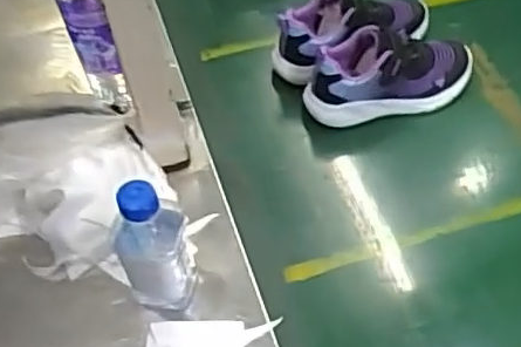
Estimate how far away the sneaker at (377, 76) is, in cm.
82.0
